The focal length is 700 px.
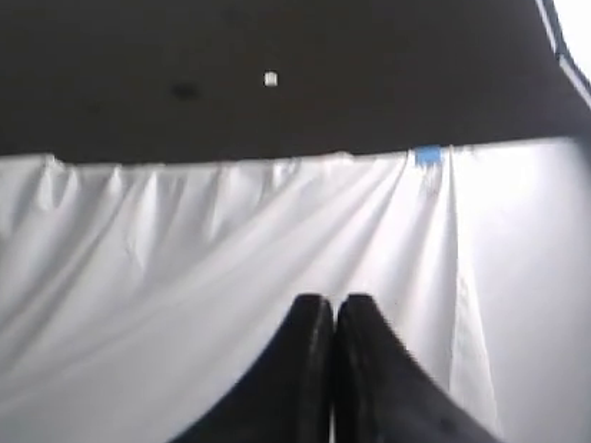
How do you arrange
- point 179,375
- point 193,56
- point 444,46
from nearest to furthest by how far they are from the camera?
point 179,375, point 444,46, point 193,56

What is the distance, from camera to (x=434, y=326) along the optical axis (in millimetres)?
1283

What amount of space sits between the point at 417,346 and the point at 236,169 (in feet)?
1.701

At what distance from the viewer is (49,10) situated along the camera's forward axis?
368.9 centimetres

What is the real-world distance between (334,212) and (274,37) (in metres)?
2.324

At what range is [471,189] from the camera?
1369mm

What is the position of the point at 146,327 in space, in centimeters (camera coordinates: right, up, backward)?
(-28.1, -20.1, -136.9)

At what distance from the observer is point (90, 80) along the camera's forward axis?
404.0 cm

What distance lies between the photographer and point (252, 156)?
4261mm

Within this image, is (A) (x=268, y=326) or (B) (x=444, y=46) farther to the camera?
(B) (x=444, y=46)

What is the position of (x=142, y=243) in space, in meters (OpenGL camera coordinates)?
(-0.307, -0.044, -1.440)

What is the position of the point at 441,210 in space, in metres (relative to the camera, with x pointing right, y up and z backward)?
(0.283, 0.021, -1.359)

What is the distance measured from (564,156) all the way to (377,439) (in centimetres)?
139.4

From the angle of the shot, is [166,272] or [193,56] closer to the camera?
[166,272]

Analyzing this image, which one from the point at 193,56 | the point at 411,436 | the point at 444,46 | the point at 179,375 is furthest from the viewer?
the point at 193,56

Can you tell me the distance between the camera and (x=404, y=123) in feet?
12.356

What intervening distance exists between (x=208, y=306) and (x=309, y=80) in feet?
8.253

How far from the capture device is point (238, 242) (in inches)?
55.44

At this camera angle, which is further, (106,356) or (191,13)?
(191,13)

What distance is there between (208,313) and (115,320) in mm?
181

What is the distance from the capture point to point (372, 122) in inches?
150.10

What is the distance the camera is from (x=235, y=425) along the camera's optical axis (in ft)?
0.251

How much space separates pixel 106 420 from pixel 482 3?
2.533m
